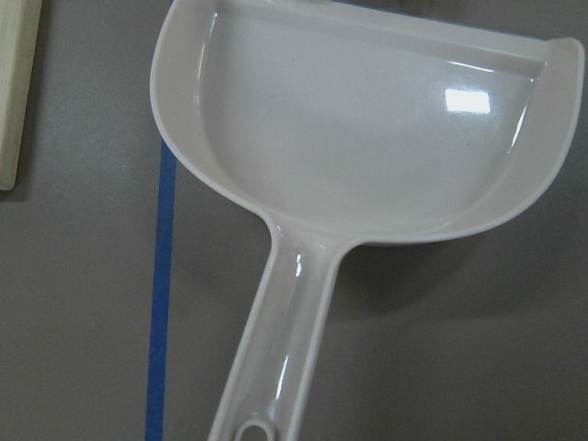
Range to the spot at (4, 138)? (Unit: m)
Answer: roughly 0.261 m
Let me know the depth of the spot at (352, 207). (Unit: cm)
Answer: roughly 25.0 cm
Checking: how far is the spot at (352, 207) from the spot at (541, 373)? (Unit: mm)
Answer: roughly 135 mm
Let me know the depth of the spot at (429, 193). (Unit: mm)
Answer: roughly 249 mm
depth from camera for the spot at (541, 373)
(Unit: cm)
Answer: roughly 22.7 cm
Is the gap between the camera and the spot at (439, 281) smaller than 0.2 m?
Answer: no
